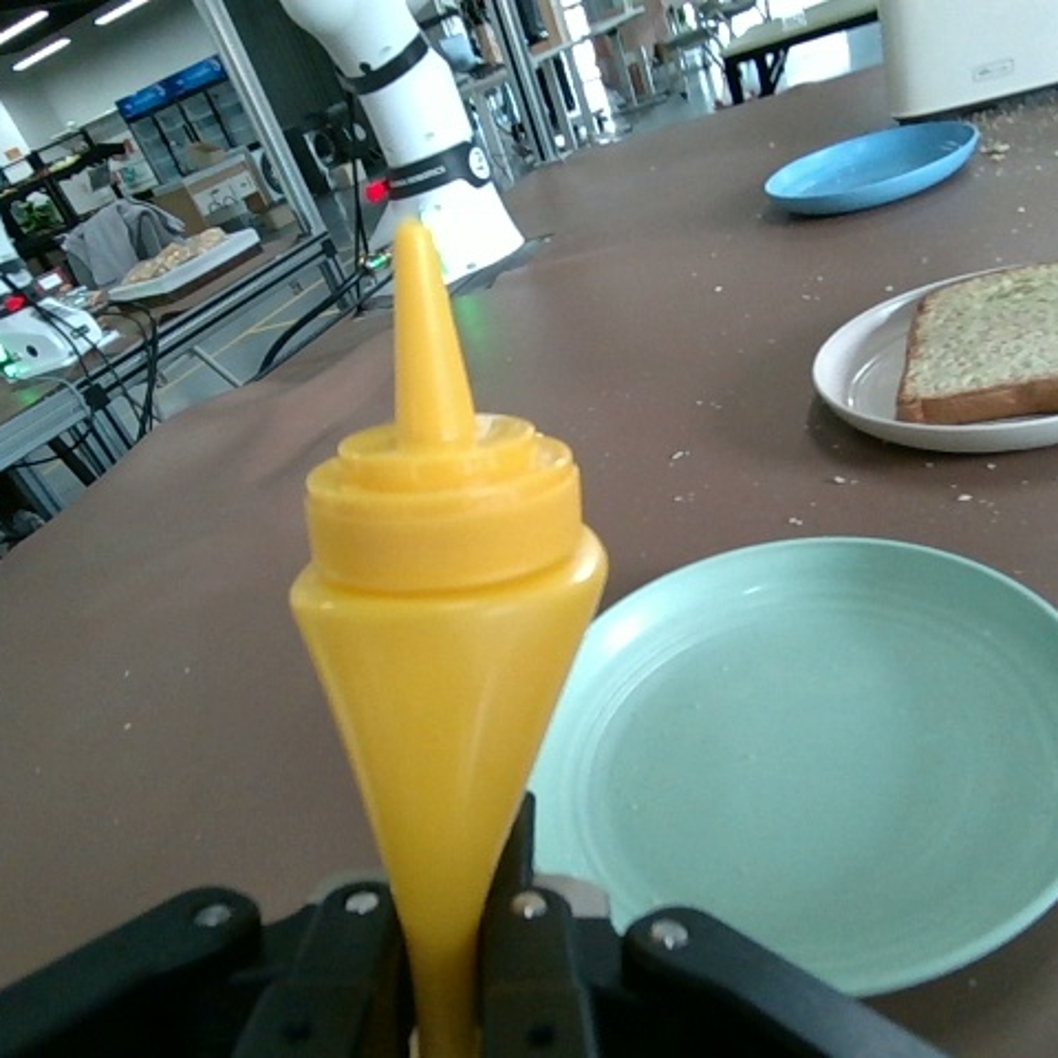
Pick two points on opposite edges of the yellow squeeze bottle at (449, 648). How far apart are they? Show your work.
True size ≈ 3.7 cm
Edge pixels: (292, 606), (562, 679)
Size in pixels = √((562 − 292)² + (679 − 606)²) = 280 px
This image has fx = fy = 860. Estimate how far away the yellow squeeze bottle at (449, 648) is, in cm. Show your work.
Distance = focal length × true size / size in pixels = 860 × 3.7 / 280 = 11.4 cm
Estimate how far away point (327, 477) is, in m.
0.114
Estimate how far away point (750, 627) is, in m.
0.362
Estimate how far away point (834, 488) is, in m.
0.440
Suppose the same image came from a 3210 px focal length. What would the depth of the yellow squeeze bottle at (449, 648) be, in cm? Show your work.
Distance = focal length × true size / size in pixels = 3210 × 3.7 / 280 = 42.4 cm
